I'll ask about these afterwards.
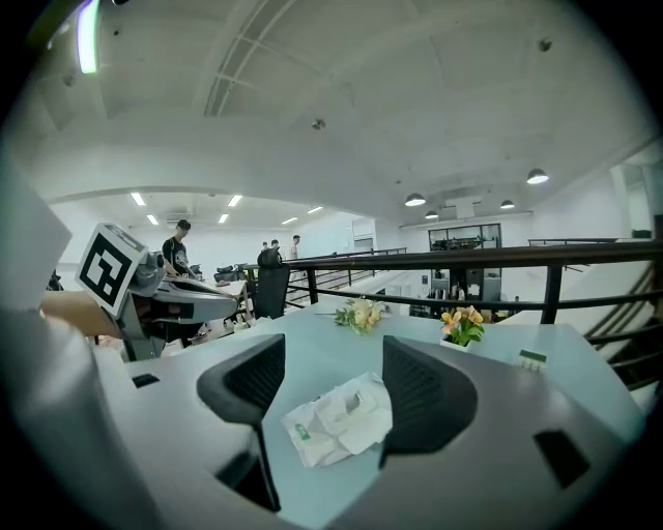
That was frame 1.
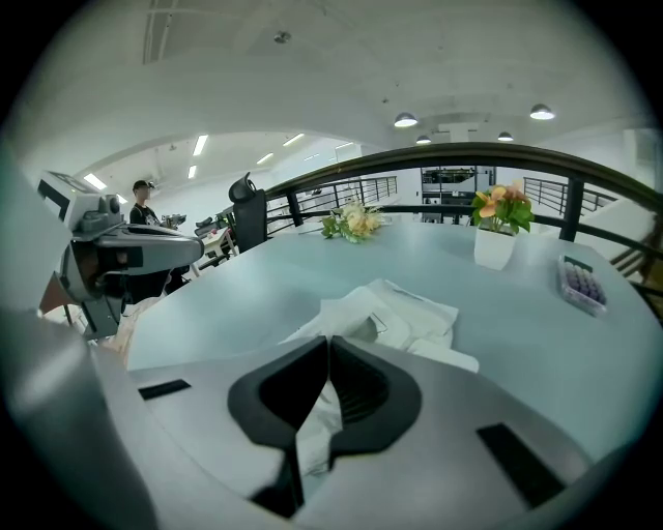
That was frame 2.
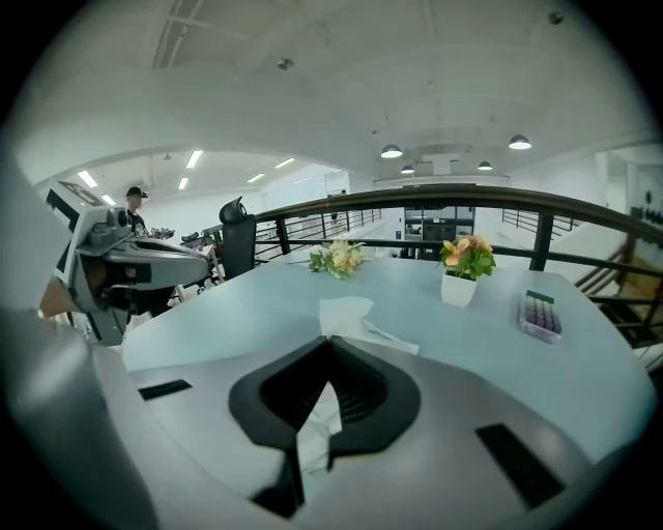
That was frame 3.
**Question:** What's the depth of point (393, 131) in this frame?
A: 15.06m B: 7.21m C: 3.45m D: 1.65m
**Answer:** C: 3.45m

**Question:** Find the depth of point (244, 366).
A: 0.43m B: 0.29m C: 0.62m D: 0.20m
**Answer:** D: 0.20m

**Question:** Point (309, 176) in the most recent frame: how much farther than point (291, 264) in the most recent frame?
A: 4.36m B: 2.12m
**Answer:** A: 4.36m

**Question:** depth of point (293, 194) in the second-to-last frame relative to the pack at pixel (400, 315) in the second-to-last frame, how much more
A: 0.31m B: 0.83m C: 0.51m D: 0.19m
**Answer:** B: 0.83m

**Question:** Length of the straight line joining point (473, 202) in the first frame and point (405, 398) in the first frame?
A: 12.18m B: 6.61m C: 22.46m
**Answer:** B: 6.61m

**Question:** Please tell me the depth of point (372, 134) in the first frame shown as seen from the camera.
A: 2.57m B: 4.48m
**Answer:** A: 2.57m

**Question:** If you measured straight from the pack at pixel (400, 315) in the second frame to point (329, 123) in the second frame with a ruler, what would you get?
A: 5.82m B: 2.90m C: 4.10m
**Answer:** C: 4.10m

